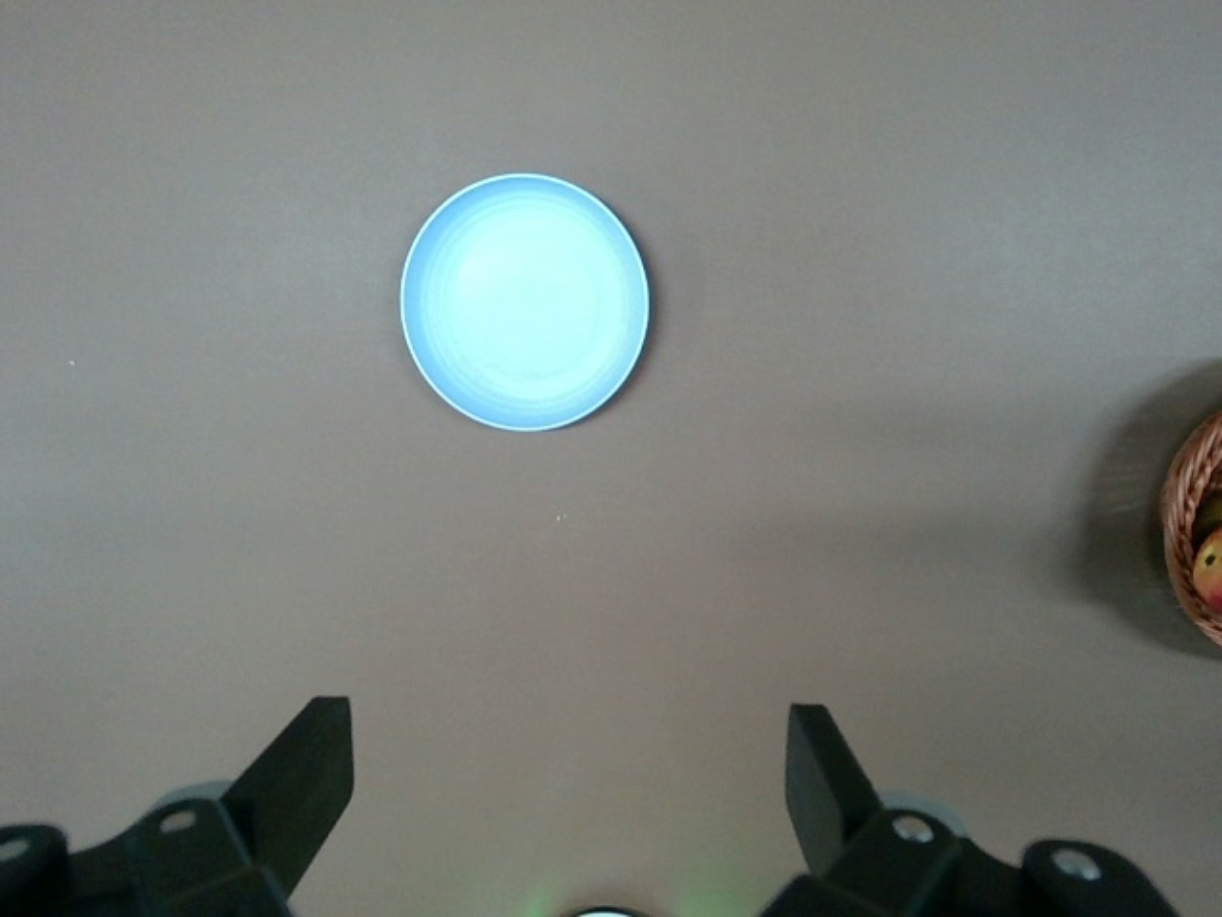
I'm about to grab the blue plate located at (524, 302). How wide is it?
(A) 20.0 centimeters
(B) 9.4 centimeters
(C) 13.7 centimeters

(A) 20.0 centimeters

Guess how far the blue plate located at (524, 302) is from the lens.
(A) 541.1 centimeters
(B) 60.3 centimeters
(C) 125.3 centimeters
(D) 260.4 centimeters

(B) 60.3 centimeters

